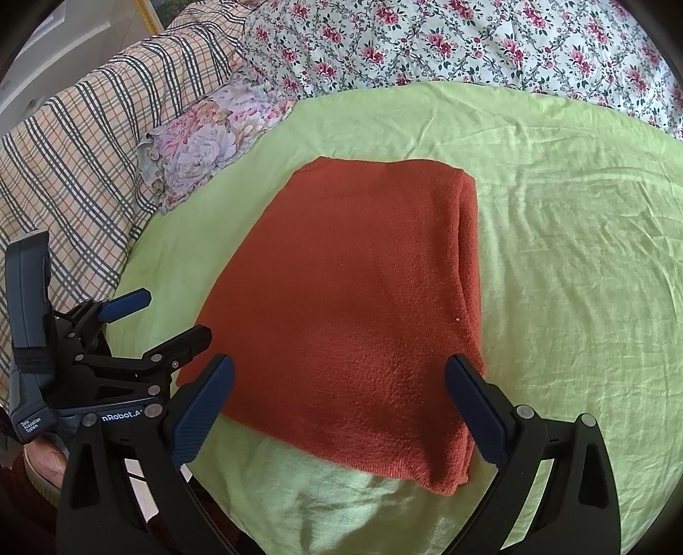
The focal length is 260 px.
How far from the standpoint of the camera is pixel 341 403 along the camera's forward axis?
13.9cm

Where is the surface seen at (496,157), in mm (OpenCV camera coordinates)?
(216, -171, 284)

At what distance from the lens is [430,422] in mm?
113

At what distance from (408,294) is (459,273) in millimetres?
39

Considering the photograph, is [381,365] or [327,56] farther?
[327,56]

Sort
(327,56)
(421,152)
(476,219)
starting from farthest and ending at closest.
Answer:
1. (327,56)
2. (421,152)
3. (476,219)

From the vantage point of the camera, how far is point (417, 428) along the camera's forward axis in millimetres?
115

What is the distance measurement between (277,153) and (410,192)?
37.0cm

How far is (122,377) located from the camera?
105mm

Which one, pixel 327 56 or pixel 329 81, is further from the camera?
pixel 329 81

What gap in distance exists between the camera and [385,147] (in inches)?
14.36

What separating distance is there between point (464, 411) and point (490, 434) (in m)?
0.022

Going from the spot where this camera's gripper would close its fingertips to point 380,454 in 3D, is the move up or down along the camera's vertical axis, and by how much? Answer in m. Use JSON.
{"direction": "down", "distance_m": 0.053}

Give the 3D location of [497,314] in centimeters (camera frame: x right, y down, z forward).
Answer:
(12.2, 2.4, 17.4)

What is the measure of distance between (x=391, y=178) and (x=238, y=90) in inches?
24.03

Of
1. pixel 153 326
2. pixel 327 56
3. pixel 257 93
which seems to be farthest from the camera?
pixel 257 93

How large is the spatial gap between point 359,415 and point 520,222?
23.7cm

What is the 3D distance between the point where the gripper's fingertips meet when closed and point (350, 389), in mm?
29

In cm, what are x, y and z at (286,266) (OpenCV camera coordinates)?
(-4.4, -1.4, 22.1)

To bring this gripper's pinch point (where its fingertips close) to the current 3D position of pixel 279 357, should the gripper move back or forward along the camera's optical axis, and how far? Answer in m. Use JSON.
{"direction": "forward", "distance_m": 0.042}

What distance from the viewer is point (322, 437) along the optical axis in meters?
0.131

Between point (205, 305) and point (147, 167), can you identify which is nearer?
point (205, 305)

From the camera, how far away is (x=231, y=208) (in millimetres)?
418

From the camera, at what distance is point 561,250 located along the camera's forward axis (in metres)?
0.173

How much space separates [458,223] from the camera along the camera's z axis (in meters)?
0.189

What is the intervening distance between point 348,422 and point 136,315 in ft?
1.259

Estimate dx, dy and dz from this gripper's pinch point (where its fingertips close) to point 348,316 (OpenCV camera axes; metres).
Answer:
(0.005, -0.014, 0.045)
